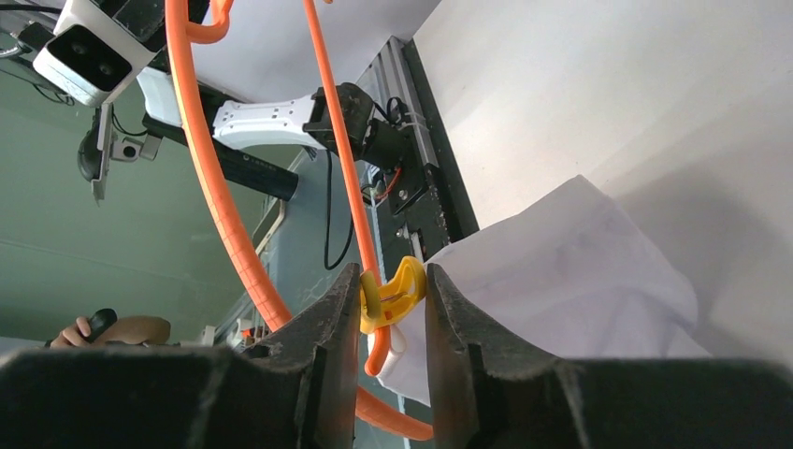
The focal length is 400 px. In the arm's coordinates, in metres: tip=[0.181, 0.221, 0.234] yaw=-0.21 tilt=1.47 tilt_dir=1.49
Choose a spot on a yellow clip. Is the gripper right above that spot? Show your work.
Yellow clip: pixel (393, 292)
Where the gripper would land: (623, 338)
Offset right in the image ≈ 0.005 m (measured parallel to the ground, though from here the point appears left of the landing spot)
Offset up in the image ≈ -0.011 m (measured parallel to the ground, though from here the point appears above the landing spot)
Image right, in the arm's axes = (cos(yaw), sin(yaw)) = (cos(-0.21), sin(-0.21)) = (0.978, -0.208)
Image up, in the arm's axes = (-sin(yaw), cos(yaw)) = (0.208, 0.978)
Move = offset right × image right + offset up × image up = 0.005 × (0.978, -0.208) + (-0.011) × (0.208, 0.978) = (0.003, -0.012) m
Goal = tip + move = (0.181, 0.221) + (0.003, -0.012) = (0.184, 0.209) m
Distance to move = √(0.003² + (-0.012)²) = 0.012 m
Lined up (within 0.02 m)? 0.012 < 0.02, so yes
